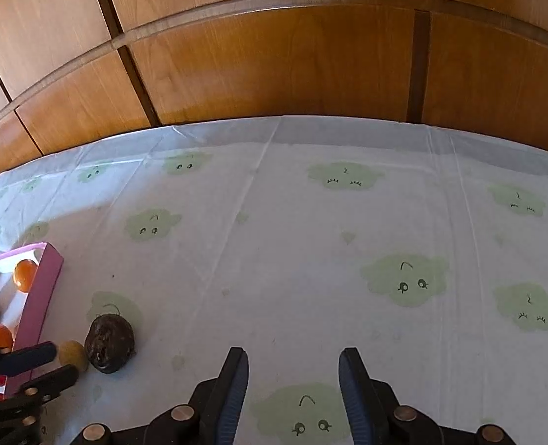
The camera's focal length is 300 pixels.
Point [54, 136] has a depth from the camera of 505 mm.
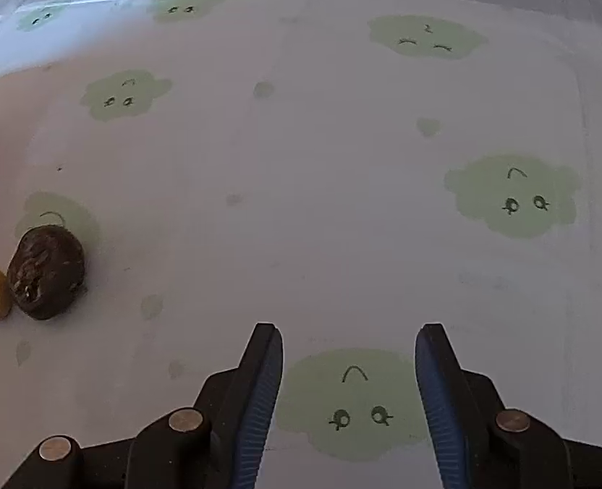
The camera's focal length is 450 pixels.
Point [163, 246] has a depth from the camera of 202 mm.
